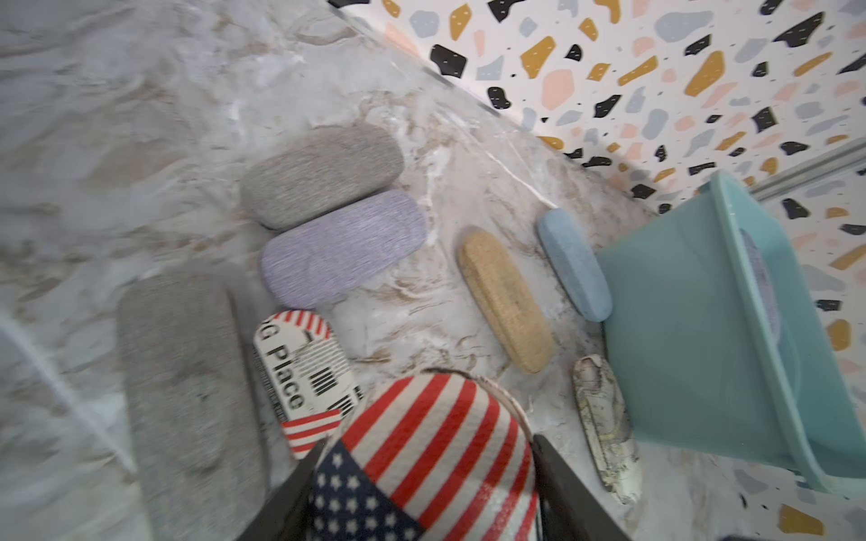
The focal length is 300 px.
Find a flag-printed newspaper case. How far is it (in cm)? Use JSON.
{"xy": [428, 470], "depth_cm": 6.4}
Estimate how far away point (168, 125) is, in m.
0.243
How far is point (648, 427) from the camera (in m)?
0.363
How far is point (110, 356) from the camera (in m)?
0.191
